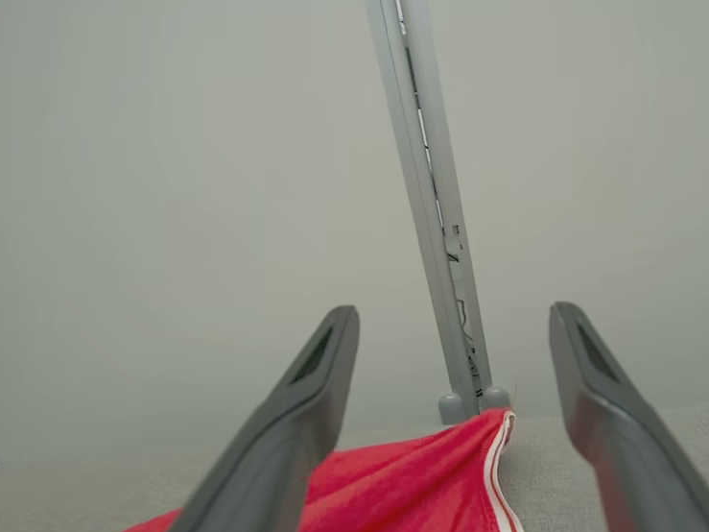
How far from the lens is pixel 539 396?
0.690 meters

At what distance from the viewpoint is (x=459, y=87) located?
58.9cm

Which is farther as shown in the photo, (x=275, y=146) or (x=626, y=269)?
(x=275, y=146)

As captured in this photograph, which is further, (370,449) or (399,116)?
(399,116)

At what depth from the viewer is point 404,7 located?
0.583 metres

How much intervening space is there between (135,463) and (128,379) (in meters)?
0.380

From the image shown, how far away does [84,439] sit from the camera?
38.22 inches

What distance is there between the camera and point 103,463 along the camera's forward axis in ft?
1.872

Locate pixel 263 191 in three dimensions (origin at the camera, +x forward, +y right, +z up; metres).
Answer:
(0.708, -0.127, 0.107)

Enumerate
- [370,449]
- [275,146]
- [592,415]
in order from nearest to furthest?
1. [592,415]
2. [370,449]
3. [275,146]

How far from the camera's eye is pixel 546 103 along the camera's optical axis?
55.7 cm

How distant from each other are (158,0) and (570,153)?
0.583 m

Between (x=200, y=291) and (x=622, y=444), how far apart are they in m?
0.774

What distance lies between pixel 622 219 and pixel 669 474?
600mm

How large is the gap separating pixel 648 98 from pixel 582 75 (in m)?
0.085

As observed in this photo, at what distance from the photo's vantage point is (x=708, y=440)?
1.056 ft

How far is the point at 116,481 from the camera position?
1.705 ft

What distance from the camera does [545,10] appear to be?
52.4 cm

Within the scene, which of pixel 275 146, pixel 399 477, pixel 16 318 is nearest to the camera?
pixel 399 477

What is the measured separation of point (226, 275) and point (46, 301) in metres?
0.339

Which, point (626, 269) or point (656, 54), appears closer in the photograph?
point (656, 54)

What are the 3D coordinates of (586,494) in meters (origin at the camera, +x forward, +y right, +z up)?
(0.309, 0.158, -0.158)

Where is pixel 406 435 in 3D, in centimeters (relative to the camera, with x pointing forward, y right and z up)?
(47.0, 5.2, -16.5)
